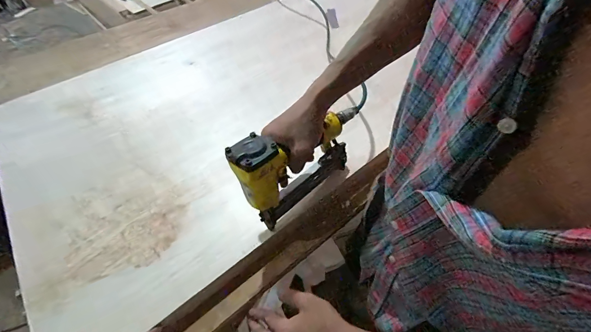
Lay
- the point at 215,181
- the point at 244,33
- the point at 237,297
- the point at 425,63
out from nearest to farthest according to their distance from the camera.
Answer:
the point at 425,63
the point at 237,297
the point at 215,181
the point at 244,33

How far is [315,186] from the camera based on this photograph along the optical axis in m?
0.55

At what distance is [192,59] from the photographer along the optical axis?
90.8 centimetres

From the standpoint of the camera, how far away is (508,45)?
0.17m

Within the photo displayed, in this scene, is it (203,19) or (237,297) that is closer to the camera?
(237,297)

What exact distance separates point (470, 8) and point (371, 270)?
15.83 inches

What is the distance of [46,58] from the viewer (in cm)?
102.0

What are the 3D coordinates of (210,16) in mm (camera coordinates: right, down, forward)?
(-368, -646, 1287)

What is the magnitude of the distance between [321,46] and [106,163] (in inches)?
27.17

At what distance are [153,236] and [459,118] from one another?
498 mm

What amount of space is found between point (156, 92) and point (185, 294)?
22.42 inches

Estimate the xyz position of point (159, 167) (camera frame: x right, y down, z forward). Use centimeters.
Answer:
(-28.8, 0.2, 63.4)

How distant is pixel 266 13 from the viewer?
3.574 feet

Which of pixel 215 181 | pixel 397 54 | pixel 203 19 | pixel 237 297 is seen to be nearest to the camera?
pixel 397 54

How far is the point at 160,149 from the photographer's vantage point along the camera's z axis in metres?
0.67

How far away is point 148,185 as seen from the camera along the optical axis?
594mm

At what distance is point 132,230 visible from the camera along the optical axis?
0.53 metres

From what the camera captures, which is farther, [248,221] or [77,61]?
[77,61]

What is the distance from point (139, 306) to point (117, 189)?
0.25 meters

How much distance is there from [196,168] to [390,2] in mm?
461

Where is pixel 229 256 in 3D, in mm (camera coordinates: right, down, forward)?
(-107, 148, 487)

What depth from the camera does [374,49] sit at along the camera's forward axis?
1.331 ft

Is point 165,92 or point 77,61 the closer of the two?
point 165,92
